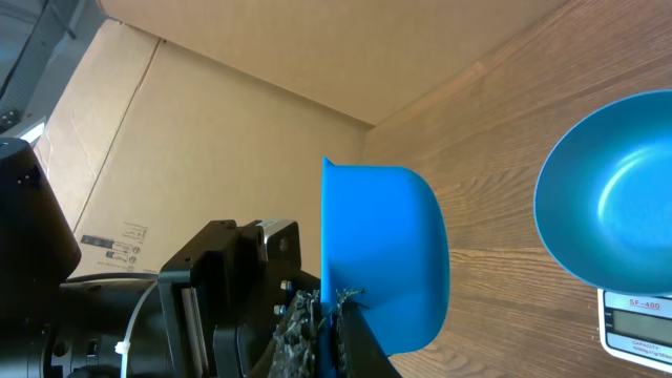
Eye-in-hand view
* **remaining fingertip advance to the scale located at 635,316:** 16.7 cm
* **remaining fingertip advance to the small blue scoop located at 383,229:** 2.3 cm
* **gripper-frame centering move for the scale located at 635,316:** right 28.1 cm, down 16.9 cm
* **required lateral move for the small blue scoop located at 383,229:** right
